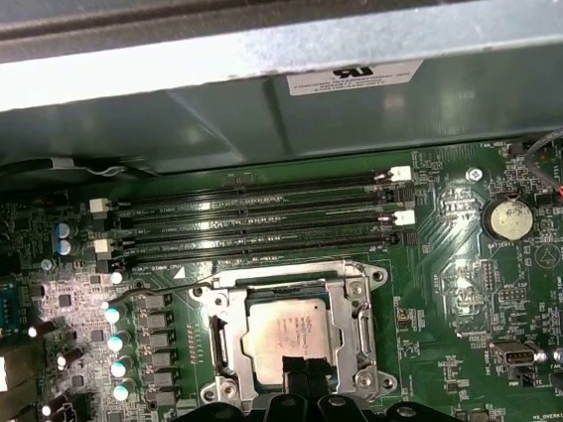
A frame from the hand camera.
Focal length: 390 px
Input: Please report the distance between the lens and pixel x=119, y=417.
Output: 209mm
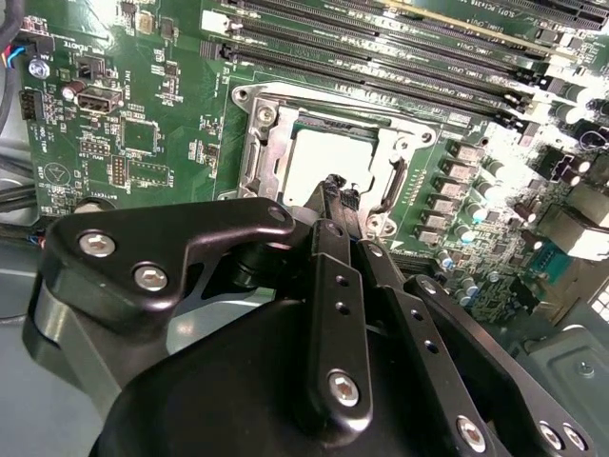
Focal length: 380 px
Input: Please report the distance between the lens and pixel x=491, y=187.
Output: 201mm
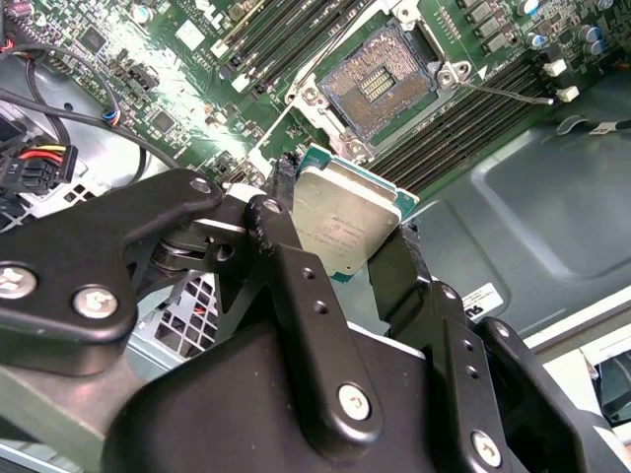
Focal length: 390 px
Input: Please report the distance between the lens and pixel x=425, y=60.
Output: 237mm
